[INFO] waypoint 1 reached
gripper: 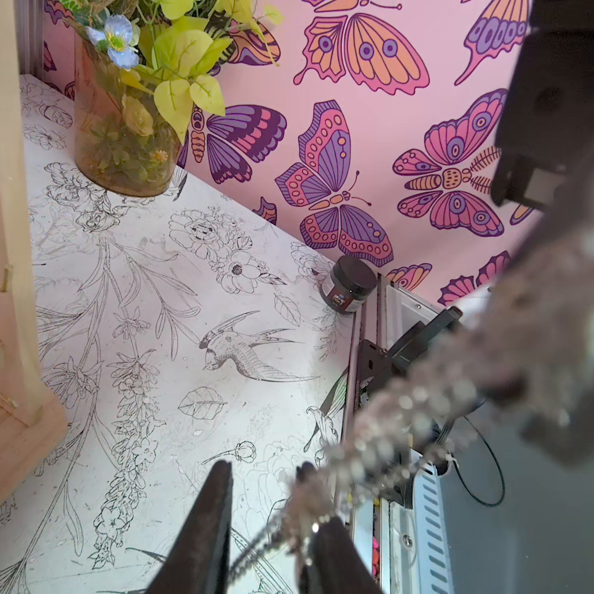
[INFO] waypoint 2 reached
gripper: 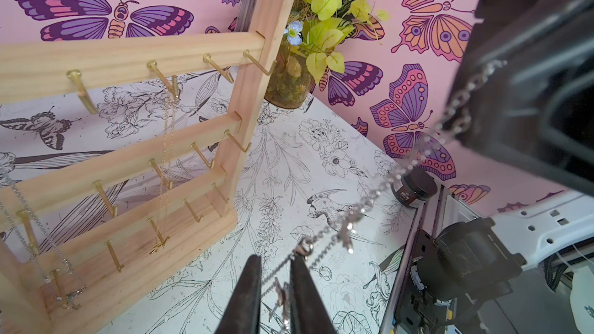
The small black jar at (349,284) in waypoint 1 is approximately 0.09m in width.
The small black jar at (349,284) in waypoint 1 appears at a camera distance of 0.49m.
